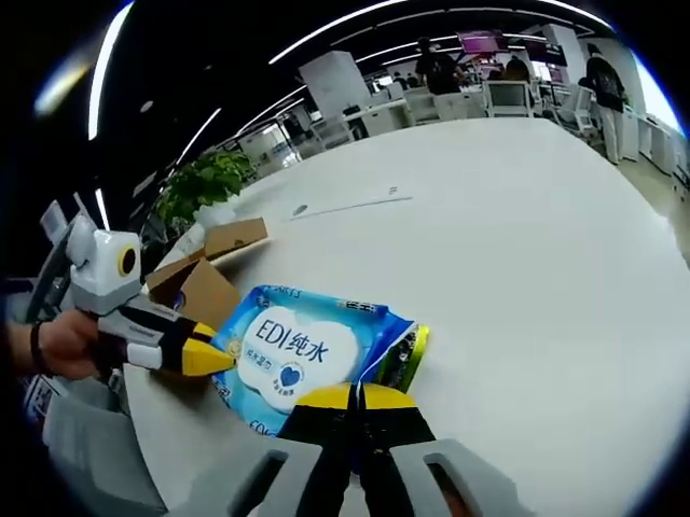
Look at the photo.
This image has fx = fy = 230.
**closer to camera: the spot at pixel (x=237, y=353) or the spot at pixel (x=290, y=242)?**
The spot at pixel (x=237, y=353).

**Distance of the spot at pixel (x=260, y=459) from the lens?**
45 mm.

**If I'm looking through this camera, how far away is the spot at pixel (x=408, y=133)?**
683 mm.

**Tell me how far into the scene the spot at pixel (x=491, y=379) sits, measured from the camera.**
122 mm.

